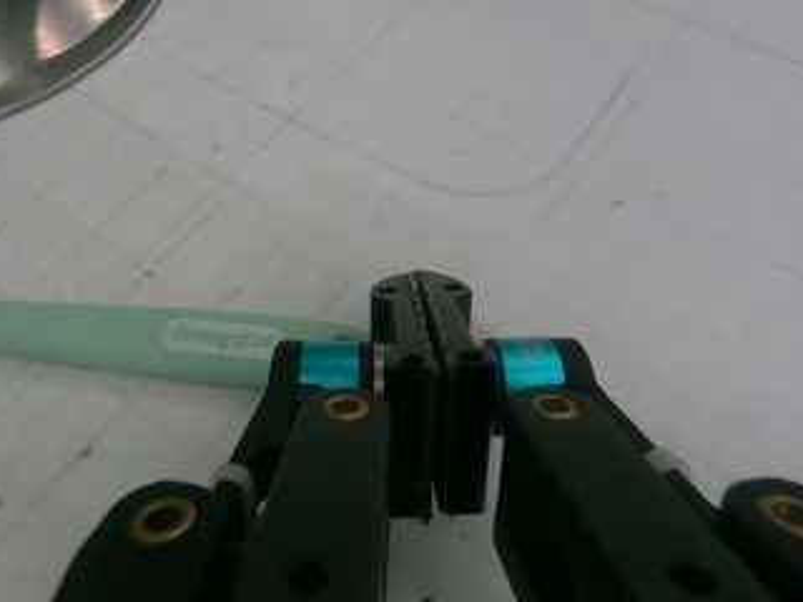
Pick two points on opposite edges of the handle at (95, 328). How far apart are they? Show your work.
True span ≈ 1.3 cm
Endpoints: (92, 368), (97, 305)
Apparent span = √((97 - 92)² + (368 - 305)²) = 63 px
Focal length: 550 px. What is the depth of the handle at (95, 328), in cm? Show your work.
Depth = focal length × true span / apparent span = 550 × 1.3 / 63 = 11.3 cm
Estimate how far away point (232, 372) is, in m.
0.107
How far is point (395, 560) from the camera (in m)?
0.095
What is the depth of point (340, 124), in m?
0.145
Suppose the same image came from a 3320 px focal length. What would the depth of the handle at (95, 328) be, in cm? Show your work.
Depth = focal length × true span / apparent span = 3320 × 1.3 / 63 = 68.5 cm
